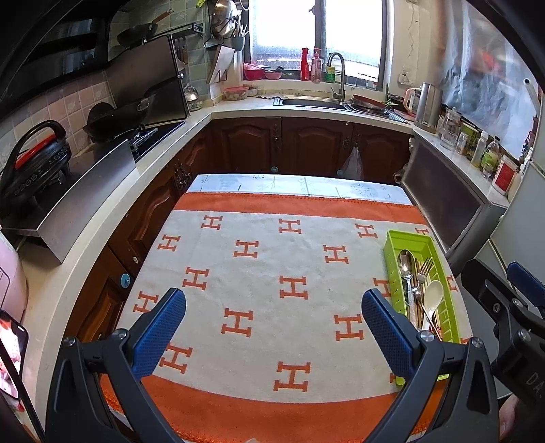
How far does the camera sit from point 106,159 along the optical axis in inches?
14.41

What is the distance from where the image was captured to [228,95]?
3.624ft

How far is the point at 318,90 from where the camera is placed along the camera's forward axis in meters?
1.22

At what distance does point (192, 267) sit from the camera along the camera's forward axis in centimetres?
37.8

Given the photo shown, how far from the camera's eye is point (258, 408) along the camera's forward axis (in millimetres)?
208

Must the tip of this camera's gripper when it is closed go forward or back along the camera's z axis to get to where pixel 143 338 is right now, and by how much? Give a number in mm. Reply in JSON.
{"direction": "back", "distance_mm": 65}

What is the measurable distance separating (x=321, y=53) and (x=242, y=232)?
148.2 centimetres

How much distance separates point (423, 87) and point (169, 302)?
1412 mm

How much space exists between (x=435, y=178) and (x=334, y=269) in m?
0.81

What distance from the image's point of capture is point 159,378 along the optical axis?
0.740ft

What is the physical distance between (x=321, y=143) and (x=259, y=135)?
0.32m

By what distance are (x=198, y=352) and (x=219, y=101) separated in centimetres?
132.5

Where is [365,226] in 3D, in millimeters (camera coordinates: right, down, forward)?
(220, -12, 455)

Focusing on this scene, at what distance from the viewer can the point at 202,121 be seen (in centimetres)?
80.4

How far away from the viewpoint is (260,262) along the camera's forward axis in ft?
1.27

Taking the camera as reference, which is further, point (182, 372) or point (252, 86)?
point (252, 86)

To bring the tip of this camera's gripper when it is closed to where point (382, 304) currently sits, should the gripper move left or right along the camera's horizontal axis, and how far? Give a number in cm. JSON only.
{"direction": "right", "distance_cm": 5.6}

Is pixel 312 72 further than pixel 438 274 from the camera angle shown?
Yes

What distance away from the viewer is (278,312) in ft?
1.04

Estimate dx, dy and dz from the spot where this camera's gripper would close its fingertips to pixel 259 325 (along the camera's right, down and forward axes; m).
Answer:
(-0.018, 0.110, 0.170)

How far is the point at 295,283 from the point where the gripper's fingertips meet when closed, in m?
0.23

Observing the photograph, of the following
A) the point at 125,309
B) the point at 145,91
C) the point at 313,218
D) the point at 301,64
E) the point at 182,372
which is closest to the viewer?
the point at 182,372

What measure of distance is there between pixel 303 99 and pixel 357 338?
135.5cm

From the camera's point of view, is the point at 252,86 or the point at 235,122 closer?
the point at 235,122

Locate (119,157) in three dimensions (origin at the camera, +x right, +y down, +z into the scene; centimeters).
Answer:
(-39.3, -19.1, 41.3)

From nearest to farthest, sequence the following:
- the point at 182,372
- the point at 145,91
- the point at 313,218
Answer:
the point at 182,372
the point at 313,218
the point at 145,91

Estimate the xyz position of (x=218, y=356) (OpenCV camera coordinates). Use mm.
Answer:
(-77, 183, 263)
